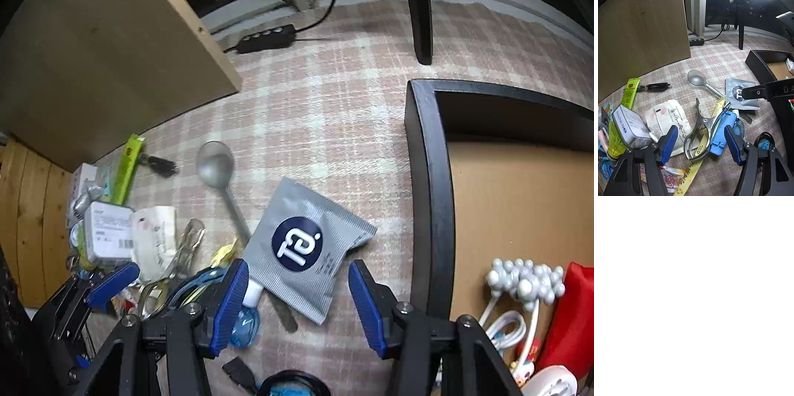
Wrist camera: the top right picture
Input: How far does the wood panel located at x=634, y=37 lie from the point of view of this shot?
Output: 13.1 cm
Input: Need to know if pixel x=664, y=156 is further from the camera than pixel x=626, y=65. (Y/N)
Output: N
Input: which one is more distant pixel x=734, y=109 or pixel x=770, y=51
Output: pixel x=770, y=51
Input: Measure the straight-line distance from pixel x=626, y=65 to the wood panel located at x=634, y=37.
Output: 7.0 cm
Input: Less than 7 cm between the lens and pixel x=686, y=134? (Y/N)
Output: N
